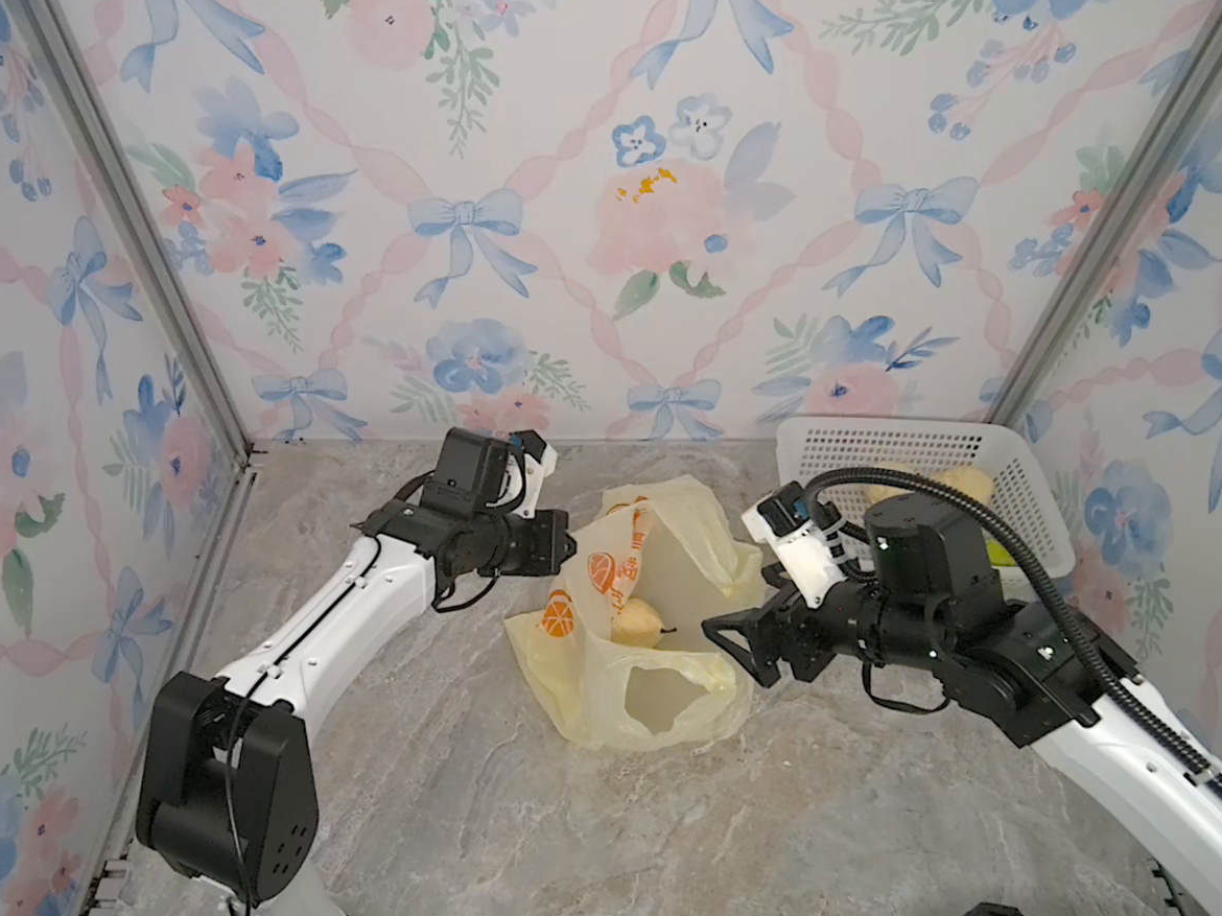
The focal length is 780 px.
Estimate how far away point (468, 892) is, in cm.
82.7
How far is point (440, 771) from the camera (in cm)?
90.9
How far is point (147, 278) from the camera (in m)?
1.00
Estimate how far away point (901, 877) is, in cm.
83.9
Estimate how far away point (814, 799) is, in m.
0.89
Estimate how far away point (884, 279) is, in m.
1.05
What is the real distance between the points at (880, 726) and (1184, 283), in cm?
61.4
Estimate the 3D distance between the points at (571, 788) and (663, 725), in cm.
17.8
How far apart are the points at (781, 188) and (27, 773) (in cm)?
105.7
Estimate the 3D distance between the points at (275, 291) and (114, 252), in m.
0.19
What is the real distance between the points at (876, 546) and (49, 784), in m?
0.85
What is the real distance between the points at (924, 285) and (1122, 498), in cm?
36.9
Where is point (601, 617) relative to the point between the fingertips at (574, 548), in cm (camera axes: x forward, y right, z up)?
3.0, 3.0, -8.0
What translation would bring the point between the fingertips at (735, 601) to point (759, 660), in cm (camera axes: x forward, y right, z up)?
-9.3, -0.1, -3.8
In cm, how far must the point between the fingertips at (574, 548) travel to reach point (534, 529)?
10.3
